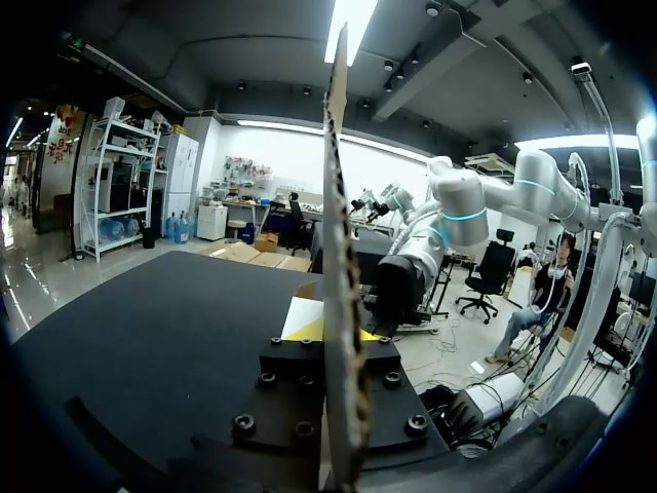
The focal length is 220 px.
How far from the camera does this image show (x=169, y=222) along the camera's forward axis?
9.826 ft

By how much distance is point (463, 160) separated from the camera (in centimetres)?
457.9

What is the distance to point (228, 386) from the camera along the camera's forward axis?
0.214 metres

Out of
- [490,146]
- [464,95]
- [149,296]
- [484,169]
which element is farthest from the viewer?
[484,169]

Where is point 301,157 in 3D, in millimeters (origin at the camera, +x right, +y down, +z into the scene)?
(-675, -1915, 4720)

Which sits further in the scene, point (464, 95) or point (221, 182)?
point (221, 182)

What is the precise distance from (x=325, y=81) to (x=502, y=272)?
435.7cm

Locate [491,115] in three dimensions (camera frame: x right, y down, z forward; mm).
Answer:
(3019, -2354, 2718)

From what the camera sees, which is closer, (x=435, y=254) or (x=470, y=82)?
(x=435, y=254)

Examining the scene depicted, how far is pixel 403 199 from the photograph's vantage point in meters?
1.367

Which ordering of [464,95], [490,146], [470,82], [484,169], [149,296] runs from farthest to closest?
1. [484,169]
2. [490,146]
3. [464,95]
4. [470,82]
5. [149,296]

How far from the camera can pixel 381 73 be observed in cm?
271.3

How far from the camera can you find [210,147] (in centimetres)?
410.9

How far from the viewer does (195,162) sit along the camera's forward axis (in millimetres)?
3800

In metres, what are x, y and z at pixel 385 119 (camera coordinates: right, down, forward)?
(1.162, -2.566, 3.987)

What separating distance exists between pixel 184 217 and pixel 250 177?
1832 millimetres

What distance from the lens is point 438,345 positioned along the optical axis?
1.607 m

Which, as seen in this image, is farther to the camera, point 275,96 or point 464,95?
point 275,96

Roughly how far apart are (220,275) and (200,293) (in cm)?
12.3

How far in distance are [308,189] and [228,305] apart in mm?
4591

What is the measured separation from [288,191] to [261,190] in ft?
2.150

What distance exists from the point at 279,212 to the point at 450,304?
355.3 centimetres

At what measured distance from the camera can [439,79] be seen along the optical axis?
2.391 metres
